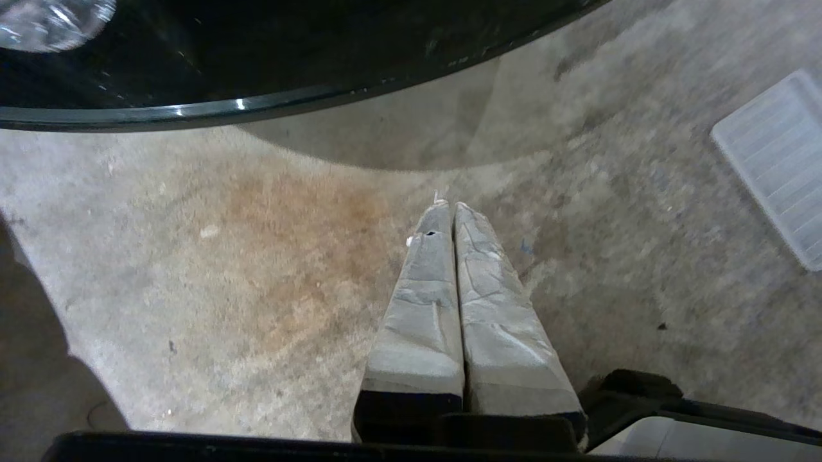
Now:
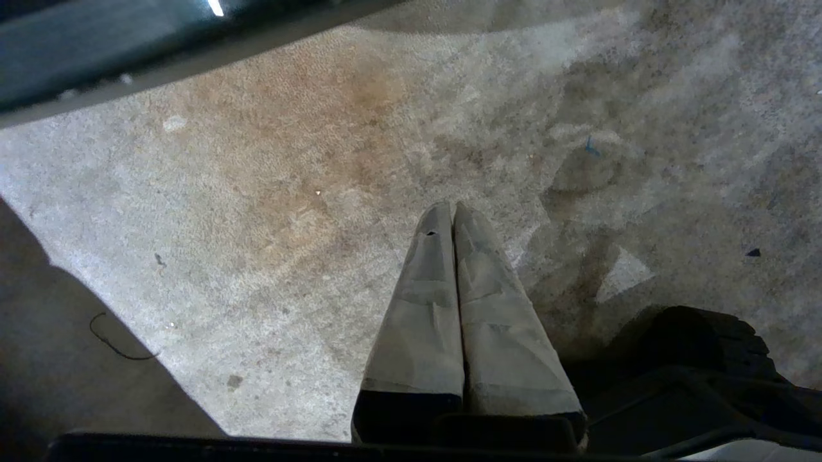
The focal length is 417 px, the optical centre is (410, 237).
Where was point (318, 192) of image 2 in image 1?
[318, 284]
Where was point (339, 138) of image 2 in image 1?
[337, 242]
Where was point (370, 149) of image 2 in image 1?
[360, 250]
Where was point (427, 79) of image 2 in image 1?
[403, 200]
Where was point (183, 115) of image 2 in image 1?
[217, 225]
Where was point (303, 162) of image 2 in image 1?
[308, 260]
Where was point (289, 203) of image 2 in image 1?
[293, 294]
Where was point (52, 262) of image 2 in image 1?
[71, 351]
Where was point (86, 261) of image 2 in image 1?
[103, 349]
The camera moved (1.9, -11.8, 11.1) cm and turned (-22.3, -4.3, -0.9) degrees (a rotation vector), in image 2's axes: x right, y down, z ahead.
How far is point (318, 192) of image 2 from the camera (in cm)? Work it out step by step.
Match in image 1: (318, 284)
Lens distortion: small
Without the rotation = (318, 284) rotated by (22.3, 4.3, 0.9) degrees = (349, 118)
Disparity in y = 118 - 192 = -74 px
Pixels from centre = 118 - 237 = -119 px
Depth = (focal length * move down - pixels from centre * move ahead) / disparity = (417 * (-11.8) - (-119) * 11.1) / (-74) = (-4920.6 - (-1320.9)) / (-74) = -3599.7 / (-74) = 48.6 cm
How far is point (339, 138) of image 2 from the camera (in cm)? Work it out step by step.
Match in image 1: (337, 242)
Lens distortion: small
Without the rotation = (337, 242) rotated by (22.3, 4.3, 0.9) degrees = (366, 72)
Disparity in y = 72 - 138 = -66 px
Pixels from centre = 72 - 237 = -165 px
Depth = (focal length * move down - pixels from centre * move ahead) / disparity = (417 * (-11.8) - (-165) * 11.1) / (-66) = (-4920.6 - (-1831.5)) / (-66) = -3089.1 / (-66) = 46.8 cm
